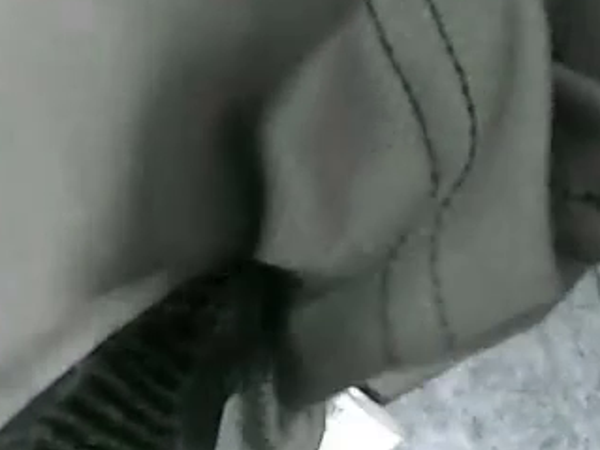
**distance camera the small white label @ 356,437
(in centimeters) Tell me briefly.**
13.4 centimeters, roughly.

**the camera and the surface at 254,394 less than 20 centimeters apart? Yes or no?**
yes

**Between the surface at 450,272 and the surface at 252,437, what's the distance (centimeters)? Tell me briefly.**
It's about 4.3 centimeters.

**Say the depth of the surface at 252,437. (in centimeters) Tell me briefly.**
That's 13.2 centimeters.

